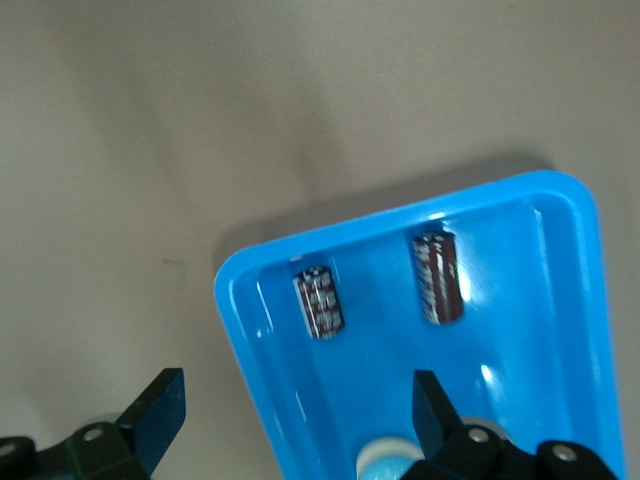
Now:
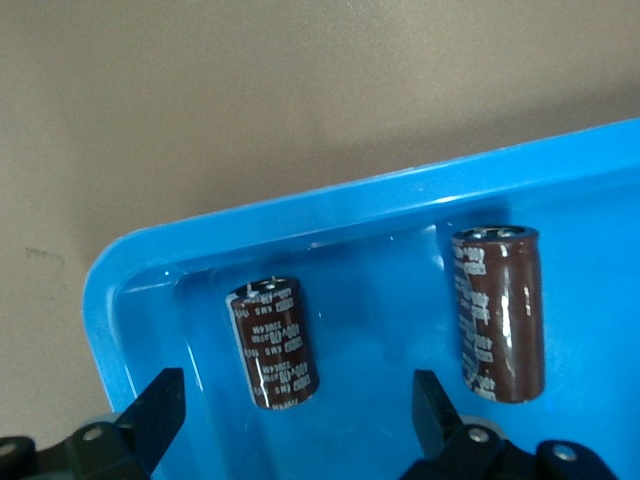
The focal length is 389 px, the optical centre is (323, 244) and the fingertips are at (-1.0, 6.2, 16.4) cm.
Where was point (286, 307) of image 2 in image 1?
[327, 283]
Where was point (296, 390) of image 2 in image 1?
[334, 327]
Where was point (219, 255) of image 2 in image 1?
[290, 258]
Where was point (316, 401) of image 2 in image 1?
[345, 332]
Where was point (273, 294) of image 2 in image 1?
[320, 276]
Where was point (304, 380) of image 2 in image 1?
[338, 321]
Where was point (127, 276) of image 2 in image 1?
[239, 273]
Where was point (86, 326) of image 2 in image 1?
[217, 301]
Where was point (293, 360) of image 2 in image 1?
[332, 311]
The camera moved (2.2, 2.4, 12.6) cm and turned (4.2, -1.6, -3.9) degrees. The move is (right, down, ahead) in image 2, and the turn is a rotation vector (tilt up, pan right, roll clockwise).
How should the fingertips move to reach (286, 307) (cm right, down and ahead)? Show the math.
In image 1: (327, 283)
Lens distortion: small
With the camera's turn undone = (327, 283) rotated by (-4.2, 1.6, 3.9) degrees = (334, 313)
Shift in x = 334 − 286 = 48 px
Pixels from centre = 334 − 323 = 11 px
Depth = (focal length × move right − pixels from centre × move ahead) / shift = (389 × 2.2 − 11 × 12.6) / 48 = (855.8 − 138.6) / 48 = 717.2 / 48 = 14.9 cm
Right of the camera = (x − centre x) × depth / focal length = (286 − 323) × 14.9 / 389 = -1.4 cm
Down from the camera = (y − centre y) × depth / focal length = (307 − 244) × 14.9 / 389 = 2.4 cm
Offset = (right, down, depth) − fingertips = (-1.4, 2.4, 14.9) − (-1.0, 6.2, 16.4) = (-0.4, -3.8, -1.5) cm
Would the fingertips close on that exact spot? no
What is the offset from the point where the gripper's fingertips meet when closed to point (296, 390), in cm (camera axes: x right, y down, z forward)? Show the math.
In image 1: (334, 327)
Lens distortion: small
With the camera's turn undone = (334, 327) rotated by (-4.2, 1.6, 3.9) degrees = (338, 358)
Shift in x = 338 − 296 = 42 px
Pixels from centre = 338 − 323 = 15 px
Depth = (focal length × move right − pixels from centre × move ahead) / shift = (389 × 2.2 − 15 × 12.6) / 42 = (855.8 − 189) / 42 = 666.8 / 42 = 15.9 cm
Right of the camera = (x − centre x) × depth / focal length = (296 − 323) × 15.9 / 389 = -1.1 cm
Down from the camera = (y − centre y) × depth / focal length = (390 − 244) × 15.9 / 389 = 6.0 cm
Offset = (right, down, depth) − fingertips = (-1.1, 6.0, 15.9) − (-1.0, 6.2, 16.4) = (-0.1, -0.2, -0.5) cm
Would the fingertips close on that exact spot? yes
